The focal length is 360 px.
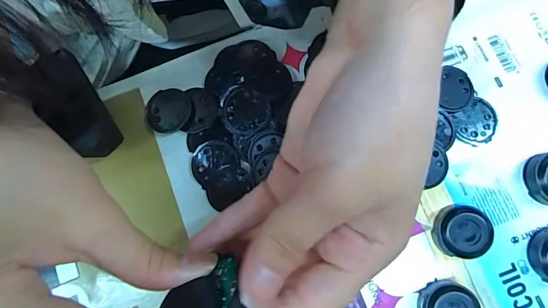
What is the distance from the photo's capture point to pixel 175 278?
0.435ft

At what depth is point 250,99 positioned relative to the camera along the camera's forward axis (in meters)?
0.222

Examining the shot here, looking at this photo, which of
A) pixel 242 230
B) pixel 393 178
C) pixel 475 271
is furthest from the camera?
pixel 475 271

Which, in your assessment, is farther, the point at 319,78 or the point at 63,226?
the point at 319,78

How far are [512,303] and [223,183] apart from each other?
0.598 ft

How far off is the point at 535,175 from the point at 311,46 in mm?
156

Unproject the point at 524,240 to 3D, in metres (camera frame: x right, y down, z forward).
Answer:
(0.148, 0.051, 0.217)

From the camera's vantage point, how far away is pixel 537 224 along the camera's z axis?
0.218m

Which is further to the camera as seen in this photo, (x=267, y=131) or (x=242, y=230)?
(x=267, y=131)

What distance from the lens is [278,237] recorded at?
122mm

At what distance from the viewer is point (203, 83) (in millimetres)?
235

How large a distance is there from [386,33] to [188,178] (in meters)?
0.151

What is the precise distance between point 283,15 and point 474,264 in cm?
17.9

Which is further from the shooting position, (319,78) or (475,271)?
(475,271)

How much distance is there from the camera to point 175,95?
9.09 inches

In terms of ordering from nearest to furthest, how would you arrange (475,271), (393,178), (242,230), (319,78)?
(393,178), (319,78), (242,230), (475,271)

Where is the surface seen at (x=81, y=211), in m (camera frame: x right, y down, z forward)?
(-0.064, 0.019, 0.120)

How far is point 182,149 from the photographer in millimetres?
229

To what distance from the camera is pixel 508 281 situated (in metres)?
0.216

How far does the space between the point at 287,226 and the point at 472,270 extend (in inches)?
6.03

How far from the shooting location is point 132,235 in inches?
5.15

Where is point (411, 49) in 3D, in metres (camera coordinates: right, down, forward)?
(0.045, -0.034, 0.117)

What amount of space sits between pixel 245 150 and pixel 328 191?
0.380 feet
